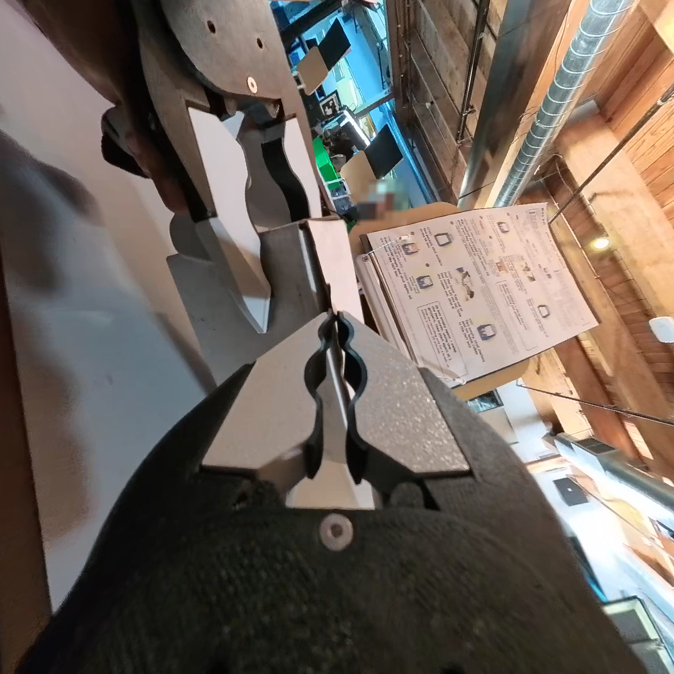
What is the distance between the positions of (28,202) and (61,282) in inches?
1.82

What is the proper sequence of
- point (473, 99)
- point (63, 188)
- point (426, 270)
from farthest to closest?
point (473, 99)
point (426, 270)
point (63, 188)

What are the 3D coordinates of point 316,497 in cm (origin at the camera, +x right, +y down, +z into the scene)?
(-2.2, 17.6, 31.0)

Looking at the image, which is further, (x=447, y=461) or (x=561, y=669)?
(x=447, y=461)

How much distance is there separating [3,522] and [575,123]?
4.456 meters

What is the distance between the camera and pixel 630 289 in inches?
132.92

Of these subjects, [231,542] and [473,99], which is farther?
[473,99]

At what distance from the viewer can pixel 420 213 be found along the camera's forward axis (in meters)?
0.507

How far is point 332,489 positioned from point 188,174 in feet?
1.168

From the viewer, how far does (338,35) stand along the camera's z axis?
2140mm

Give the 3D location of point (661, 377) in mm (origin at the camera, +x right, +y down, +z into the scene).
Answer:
(3930, 495, 3424)

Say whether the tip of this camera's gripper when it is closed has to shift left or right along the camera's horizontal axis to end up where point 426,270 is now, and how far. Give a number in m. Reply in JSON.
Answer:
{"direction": "right", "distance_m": 0.151}

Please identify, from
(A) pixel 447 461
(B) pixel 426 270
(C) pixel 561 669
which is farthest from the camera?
(B) pixel 426 270

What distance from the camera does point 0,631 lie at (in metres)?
0.097

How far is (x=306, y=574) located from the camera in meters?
0.045

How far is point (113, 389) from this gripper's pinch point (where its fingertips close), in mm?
130

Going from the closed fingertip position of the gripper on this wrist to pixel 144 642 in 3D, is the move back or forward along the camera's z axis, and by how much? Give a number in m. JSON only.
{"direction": "back", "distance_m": 0.114}

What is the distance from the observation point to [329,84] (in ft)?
15.560

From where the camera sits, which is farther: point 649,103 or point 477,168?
point 477,168

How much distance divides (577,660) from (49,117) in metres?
0.320

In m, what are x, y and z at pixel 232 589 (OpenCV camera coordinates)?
(-0.016, 0.039, 0.043)

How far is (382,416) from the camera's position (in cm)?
7.7

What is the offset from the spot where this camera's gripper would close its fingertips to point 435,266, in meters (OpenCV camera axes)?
(0.168, -0.105, 0.328)

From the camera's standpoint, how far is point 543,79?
264.0 cm

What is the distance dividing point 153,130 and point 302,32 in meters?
1.761

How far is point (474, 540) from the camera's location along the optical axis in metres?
0.049

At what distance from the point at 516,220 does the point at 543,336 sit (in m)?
0.243
